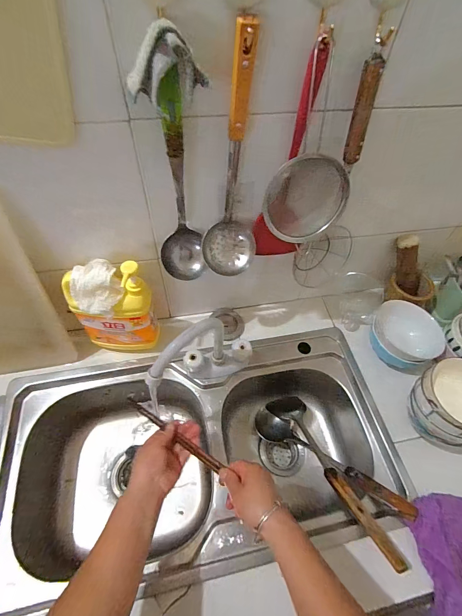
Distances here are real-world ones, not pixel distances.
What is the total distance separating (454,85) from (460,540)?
2.689ft

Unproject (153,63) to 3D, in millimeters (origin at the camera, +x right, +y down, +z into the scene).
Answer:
(-78, -246, 311)

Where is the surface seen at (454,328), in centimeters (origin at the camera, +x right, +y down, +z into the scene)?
(46.9, 4.2, 64.9)

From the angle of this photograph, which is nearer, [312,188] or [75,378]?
[312,188]

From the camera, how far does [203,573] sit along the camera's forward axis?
0.483m

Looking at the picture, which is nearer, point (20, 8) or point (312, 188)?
point (20, 8)

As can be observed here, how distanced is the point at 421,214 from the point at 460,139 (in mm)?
161

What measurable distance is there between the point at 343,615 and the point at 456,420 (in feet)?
1.122

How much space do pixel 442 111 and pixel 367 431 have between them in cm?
66.9

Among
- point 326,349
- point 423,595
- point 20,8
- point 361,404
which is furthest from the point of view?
point 326,349

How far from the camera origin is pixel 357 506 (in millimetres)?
540

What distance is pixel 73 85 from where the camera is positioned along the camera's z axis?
350mm

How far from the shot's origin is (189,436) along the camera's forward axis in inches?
20.59

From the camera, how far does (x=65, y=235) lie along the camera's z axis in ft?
1.757

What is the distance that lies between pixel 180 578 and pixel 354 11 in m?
0.810

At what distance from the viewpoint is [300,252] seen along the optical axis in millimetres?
653

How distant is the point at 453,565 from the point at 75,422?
0.736 m

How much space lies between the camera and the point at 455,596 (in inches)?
18.57

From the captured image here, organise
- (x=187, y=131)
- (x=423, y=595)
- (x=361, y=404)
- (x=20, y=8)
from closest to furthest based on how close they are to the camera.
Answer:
(x=20, y=8)
(x=187, y=131)
(x=423, y=595)
(x=361, y=404)

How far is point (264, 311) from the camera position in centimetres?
78.0

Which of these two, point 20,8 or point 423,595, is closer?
point 20,8

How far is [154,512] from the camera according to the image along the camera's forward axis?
0.418m

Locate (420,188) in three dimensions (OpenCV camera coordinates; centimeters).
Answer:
(43.6, -27.5, 71.3)
